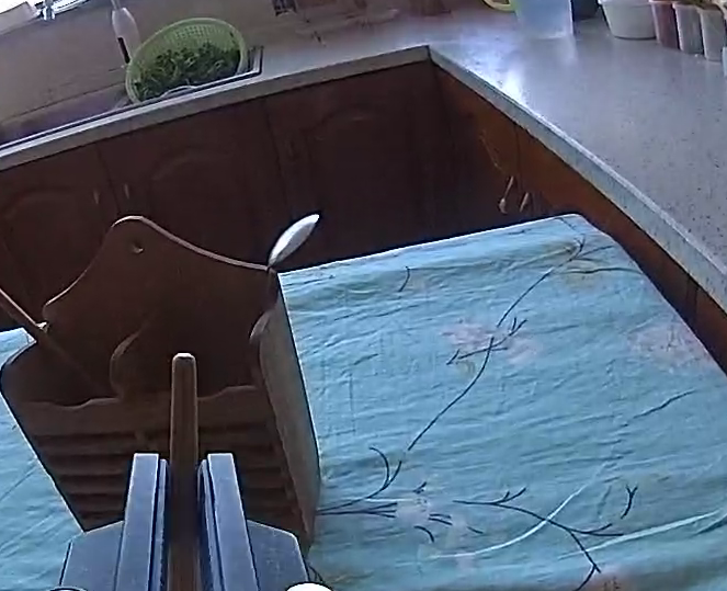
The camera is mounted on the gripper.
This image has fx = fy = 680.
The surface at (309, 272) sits 2 ft from the camera.
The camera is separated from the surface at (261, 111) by 4 ft.
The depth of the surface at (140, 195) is 5 ft.
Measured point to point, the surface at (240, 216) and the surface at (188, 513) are 4 ft apart.
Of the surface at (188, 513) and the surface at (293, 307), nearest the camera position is the surface at (188, 513).
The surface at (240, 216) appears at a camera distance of 5 ft.
